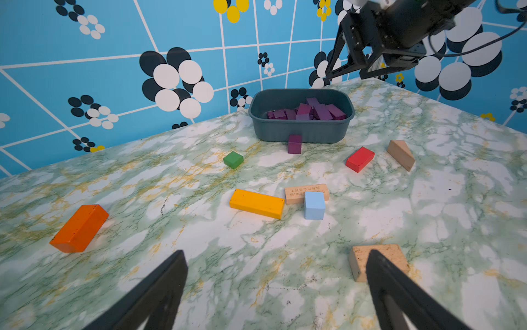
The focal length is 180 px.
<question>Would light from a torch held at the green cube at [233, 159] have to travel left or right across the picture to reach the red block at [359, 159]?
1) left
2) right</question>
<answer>2</answer>
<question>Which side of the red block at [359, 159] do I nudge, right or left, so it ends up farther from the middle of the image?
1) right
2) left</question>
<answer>2</answer>
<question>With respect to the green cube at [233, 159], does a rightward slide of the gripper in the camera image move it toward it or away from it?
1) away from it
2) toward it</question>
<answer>1</answer>
